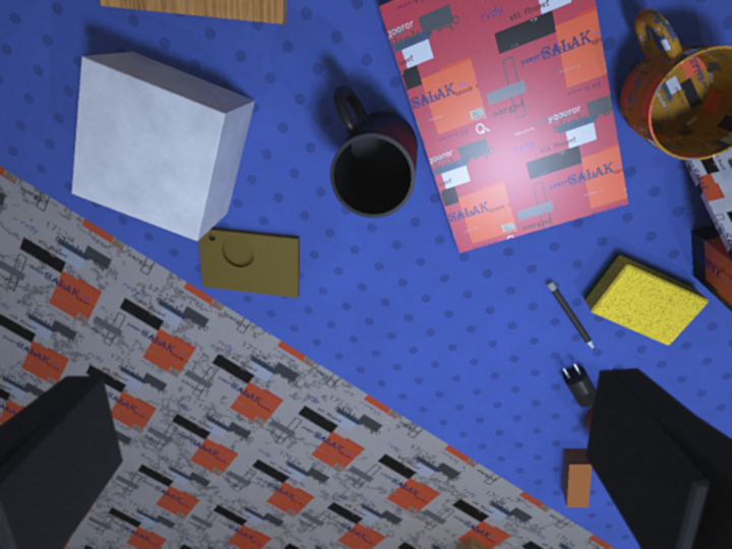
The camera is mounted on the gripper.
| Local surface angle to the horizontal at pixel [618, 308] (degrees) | 0 deg |
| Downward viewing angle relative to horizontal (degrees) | 62 deg |
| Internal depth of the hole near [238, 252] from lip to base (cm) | 0.6 cm |
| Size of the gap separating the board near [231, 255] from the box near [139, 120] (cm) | 1.8 cm |
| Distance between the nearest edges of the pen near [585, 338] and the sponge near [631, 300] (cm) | 1.7 cm |
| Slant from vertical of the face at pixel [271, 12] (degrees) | 90 deg |
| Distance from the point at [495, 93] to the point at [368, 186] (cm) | 14.1 cm |
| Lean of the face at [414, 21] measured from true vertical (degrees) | 90 deg |
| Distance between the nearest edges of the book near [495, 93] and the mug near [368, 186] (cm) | 0.5 cm |
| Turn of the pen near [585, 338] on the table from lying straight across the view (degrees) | 53 deg |
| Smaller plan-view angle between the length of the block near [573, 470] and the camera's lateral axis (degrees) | 82 deg |
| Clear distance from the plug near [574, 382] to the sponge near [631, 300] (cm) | 7.0 cm |
